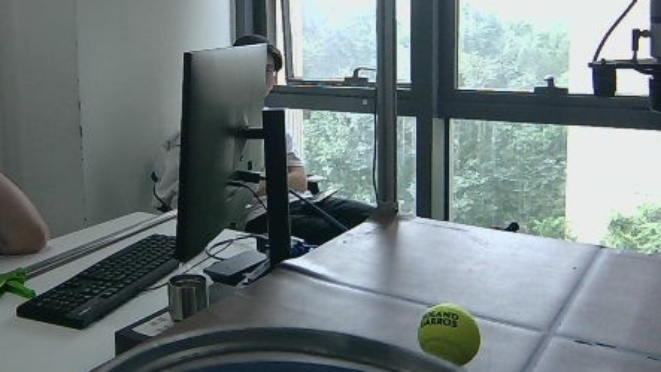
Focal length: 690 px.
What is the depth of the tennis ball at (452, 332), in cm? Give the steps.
True size ≈ 6.3 cm
Edge pixels: (422, 321), (479, 343)
Apparent size = √((479 - 422)² + (343 - 321)²) = 61 px
Distance from the camera = focal length × true size / apparent size = 690 × 6.3 / 61 = 71.3 cm
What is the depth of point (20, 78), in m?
2.475
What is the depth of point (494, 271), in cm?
107.3
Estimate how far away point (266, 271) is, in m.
1.248
